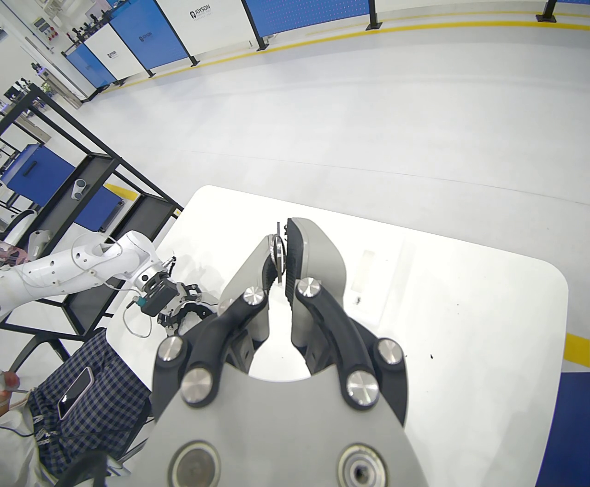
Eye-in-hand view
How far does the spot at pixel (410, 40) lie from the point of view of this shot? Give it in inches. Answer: 74.5
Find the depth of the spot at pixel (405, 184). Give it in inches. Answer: 48.8
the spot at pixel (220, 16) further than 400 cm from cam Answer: No.
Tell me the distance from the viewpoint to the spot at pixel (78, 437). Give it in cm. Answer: 55.0
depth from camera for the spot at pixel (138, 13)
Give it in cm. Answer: 278.9
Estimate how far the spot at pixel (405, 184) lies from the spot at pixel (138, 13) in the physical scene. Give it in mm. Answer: 4315
